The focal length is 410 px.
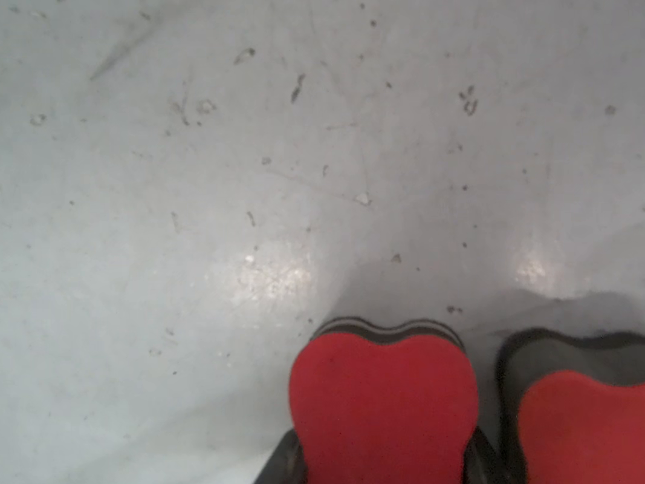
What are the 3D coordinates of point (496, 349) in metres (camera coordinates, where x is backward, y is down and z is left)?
(-0.094, 0.024, -0.042)

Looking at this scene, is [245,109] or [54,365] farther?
[54,365]

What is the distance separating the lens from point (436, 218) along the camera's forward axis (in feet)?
0.29

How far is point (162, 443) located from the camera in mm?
126

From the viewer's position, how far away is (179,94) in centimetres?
9.2

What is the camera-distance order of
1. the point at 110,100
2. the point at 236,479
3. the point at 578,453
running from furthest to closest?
the point at 236,479, the point at 110,100, the point at 578,453

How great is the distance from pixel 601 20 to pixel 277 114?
0.07 m

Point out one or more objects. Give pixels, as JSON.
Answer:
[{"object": "red eraser", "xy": [382, 388]}]

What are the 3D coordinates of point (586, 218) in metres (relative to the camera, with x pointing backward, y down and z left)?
(-0.080, -0.005, -0.057)

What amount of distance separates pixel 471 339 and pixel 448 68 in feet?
0.19

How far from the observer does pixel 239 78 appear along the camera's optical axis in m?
0.09

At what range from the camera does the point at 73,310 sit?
0.386 ft

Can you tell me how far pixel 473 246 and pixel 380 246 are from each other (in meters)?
0.02

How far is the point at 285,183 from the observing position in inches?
3.67

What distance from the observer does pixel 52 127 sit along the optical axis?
10.2 centimetres

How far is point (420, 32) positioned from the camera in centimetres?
7.7

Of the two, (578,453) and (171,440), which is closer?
(578,453)
